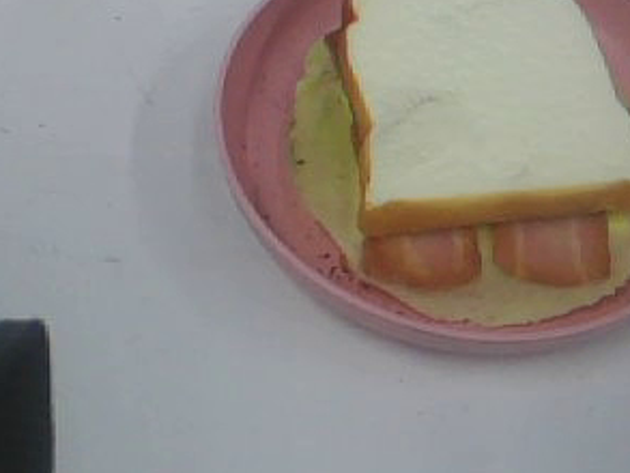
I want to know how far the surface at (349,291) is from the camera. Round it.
~0.40 m

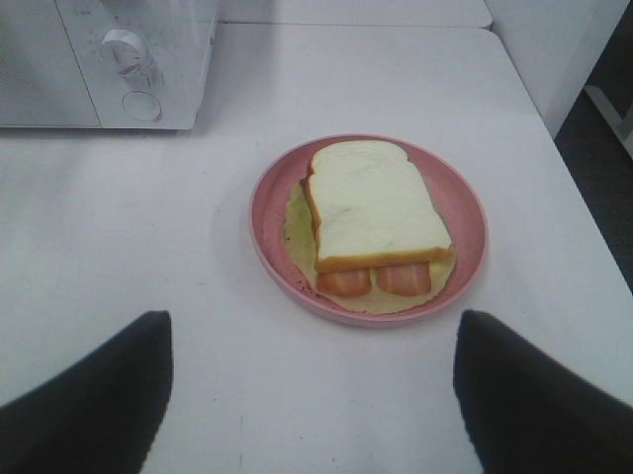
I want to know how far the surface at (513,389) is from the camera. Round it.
~0.09 m

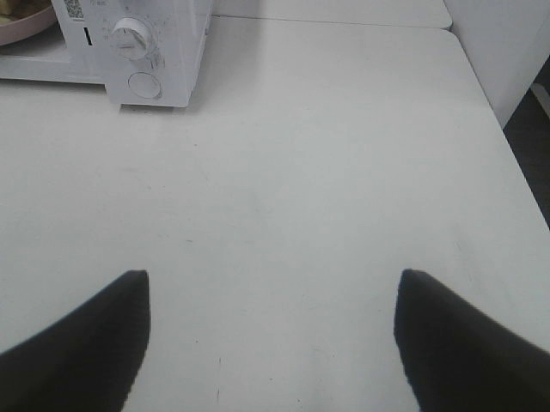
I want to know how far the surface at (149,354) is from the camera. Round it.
~0.34 m

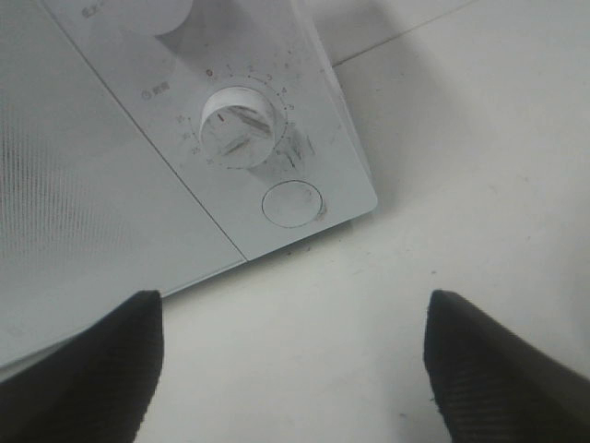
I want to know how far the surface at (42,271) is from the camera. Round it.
~0.29 m

